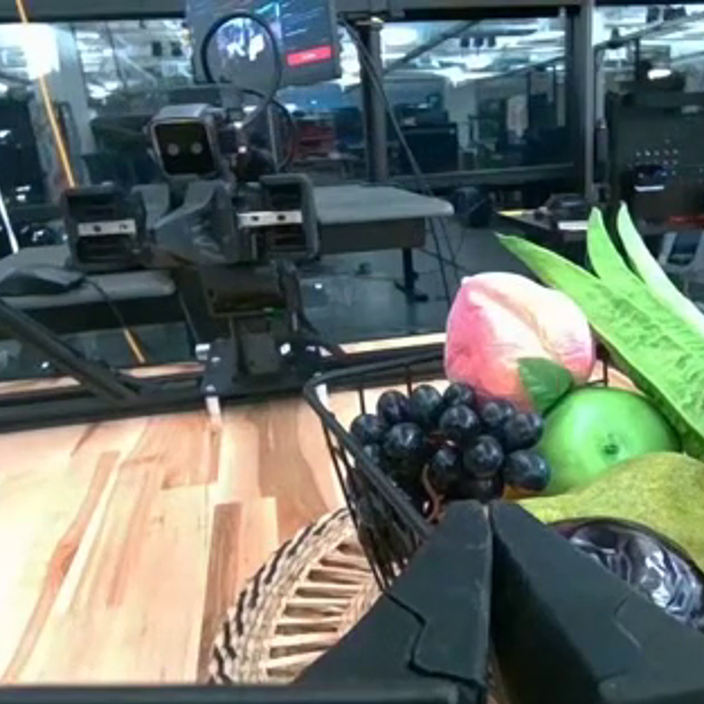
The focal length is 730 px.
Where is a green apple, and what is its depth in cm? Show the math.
Position in the image: (608, 428)
Edge pixels: (539, 452), (656, 409)
Apparent size = sqrt((656 - 539)^2 + (452 - 409)^2) = 125 px
Physical size: about 5.7 cm
Distance from the camera = focal length * physical size / apparent size = 730 * 5.7 / 125 = 33.3 cm
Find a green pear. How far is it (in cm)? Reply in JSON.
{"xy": [660, 491], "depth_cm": 24.5}
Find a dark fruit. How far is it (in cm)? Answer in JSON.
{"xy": [484, 457], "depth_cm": 30.8}
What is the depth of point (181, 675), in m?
0.358
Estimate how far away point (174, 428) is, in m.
0.665
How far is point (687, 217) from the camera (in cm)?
233.1
